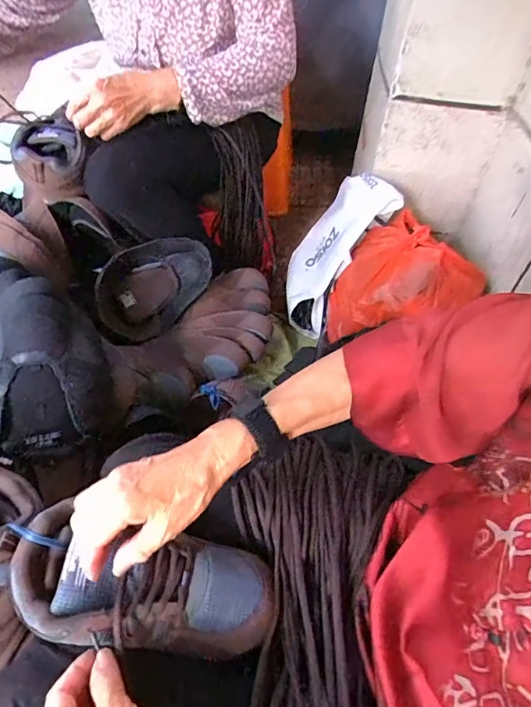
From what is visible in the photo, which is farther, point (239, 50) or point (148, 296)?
point (148, 296)

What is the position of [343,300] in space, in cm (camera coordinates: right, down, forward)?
(16.2, -11.2, 91.8)

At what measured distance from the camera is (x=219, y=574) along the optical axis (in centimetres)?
37.1

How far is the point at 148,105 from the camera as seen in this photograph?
2.299ft

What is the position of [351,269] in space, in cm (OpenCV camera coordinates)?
(18.1, -17.6, 92.1)

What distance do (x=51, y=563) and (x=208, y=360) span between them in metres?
0.496

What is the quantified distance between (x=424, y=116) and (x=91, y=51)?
1233 millimetres

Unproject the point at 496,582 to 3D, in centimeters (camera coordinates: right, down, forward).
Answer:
(14.3, 14.2, 27.3)

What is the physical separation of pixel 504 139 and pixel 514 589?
86.8 centimetres

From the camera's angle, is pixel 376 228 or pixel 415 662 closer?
pixel 415 662

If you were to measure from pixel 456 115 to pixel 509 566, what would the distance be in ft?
2.811

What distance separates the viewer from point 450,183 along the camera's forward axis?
0.943 m

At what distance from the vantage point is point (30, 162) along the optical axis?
0.680 m

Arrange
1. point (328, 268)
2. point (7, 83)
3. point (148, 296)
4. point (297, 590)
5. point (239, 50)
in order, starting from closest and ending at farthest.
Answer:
point (297, 590), point (239, 50), point (148, 296), point (328, 268), point (7, 83)

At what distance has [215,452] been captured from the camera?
336 millimetres

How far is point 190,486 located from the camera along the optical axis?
32.3cm

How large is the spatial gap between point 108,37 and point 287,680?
3.300ft

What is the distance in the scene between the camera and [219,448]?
33.8 cm

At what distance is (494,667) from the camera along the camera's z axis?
0.843 feet

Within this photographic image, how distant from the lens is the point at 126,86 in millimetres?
661

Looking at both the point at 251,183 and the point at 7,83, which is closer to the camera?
the point at 251,183

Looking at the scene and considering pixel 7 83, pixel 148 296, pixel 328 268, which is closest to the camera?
pixel 148 296

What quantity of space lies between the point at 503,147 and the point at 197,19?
61.1 cm
